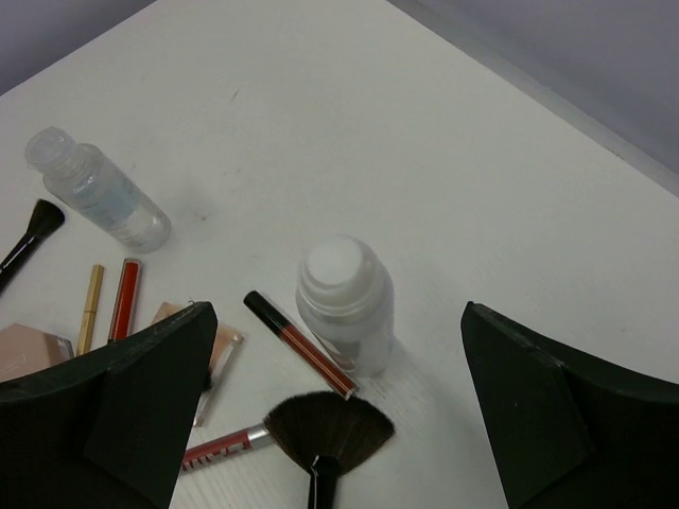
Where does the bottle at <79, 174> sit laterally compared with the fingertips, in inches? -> Left by 6.2 inches
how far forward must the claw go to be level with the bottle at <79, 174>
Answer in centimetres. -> About 11.9 centimetres
